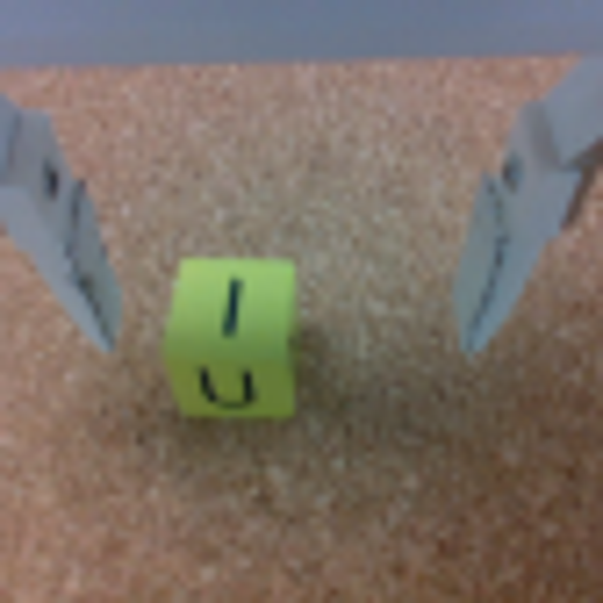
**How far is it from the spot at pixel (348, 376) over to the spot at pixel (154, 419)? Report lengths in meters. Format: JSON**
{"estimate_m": 0.060}

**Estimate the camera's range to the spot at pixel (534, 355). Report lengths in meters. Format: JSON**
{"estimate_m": 0.238}

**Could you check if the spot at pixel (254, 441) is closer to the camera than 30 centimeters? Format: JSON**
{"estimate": true}

